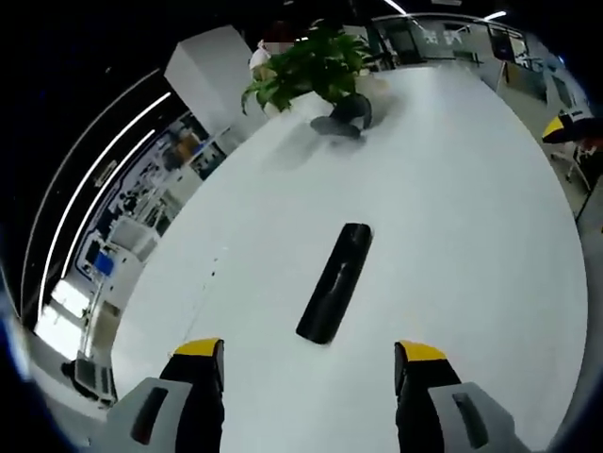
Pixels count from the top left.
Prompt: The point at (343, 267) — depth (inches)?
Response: ~8.7 in

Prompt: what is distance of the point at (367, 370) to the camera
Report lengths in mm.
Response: ~156 mm

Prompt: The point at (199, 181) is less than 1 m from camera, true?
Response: No

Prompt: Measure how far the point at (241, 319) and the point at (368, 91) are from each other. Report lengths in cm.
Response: ~57.6 cm

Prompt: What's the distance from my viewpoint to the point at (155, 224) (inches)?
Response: ~70.3 in

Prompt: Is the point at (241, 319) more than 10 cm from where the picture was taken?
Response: Yes

